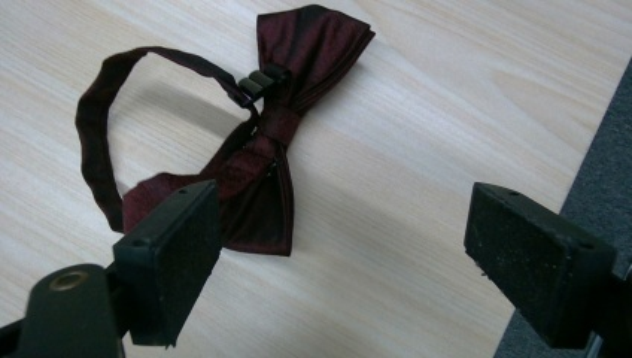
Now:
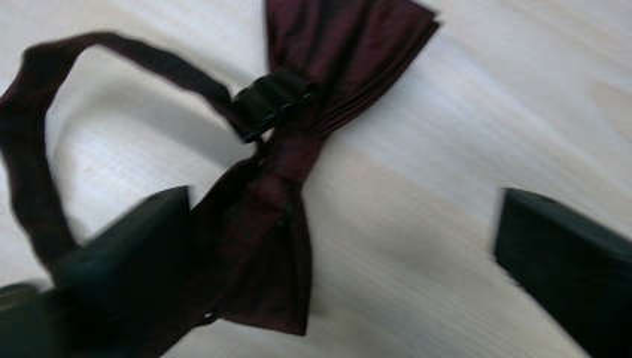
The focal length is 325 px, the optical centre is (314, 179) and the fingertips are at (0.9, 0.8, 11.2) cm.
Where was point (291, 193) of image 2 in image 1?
[278, 150]
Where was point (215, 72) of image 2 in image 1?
[224, 68]
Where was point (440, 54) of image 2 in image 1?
[382, 56]
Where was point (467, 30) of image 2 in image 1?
[400, 39]
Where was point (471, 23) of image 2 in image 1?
[403, 34]
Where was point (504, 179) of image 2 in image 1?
[436, 141]
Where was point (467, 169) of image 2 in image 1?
[408, 135]
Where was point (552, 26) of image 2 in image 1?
[460, 34]
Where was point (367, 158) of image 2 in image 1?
[333, 131]
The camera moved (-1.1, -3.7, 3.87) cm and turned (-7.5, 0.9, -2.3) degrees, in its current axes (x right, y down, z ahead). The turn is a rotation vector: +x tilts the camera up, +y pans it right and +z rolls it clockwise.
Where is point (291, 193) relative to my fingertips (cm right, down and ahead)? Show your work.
Match in image 1: (278, 150)
Lens distortion: small
Corrected for the turn = (278, 150) rotated by (7.5, -0.9, 2.3) degrees = (274, 105)
Shift in y = 105 - 193 = -88 px
Pixels from centre = 105 - 179 = -74 px
Depth = (focal length × move down - pixels from centre × move ahead) / shift = (325 × (-3.7) - (-74) × 3.87) / (-88) = (-1202.5 - (-286.38)) / (-88) = -916.12 / (-88) = 10.4 cm
Right of the camera = (x - centre x) × depth / focal length = (291 - 314) × 10.4 / 325 = -0.7 cm
Down from the camera = (y - centre y) × depth / focal length = (193 - 179) × 10.4 / 325 = 0.4 cm
From the fingertips = (right, down, depth) - fingertips = (-0.7, 0.4, 10.4) - (0.9, 0.8, 11.2) = (-1.6, -0.4, -0.8) cm
Between the fingers? yes
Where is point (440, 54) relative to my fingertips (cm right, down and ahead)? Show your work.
Match in image 1: (382, 56)
Lens distortion: small
Corrected for the turn = (382, 56) rotated by (7.5, -0.9, 2.3) degrees = (387, 8)
Shift in x = 387 - 440 = -53 px
Pixels from centre = 387 - 314 = 73 px
Depth = (focal length × move right - pixels from centre × move ahead) / shift = (325 × (-1.1) - 73 × 3.87) / (-53) = (-357.5 - 282.51) / (-53) = -640.01 / (-53) = 12.1 cm
Right of the camera = (x - centre x) × depth / focal length = (440 - 314) × 12.1 / 325 = 4.7 cm
Down from the camera = (y - centre y) × depth / focal length = (54 - 179) × 12.1 / 325 = -4.7 cm
From the fingertips = (right, down, depth) - fingertips = (4.7, -4.7, 12.1) - (0.9, 0.8, 11.2) = (3.8, -5.5, 0.9) cm
Between the fingers? no
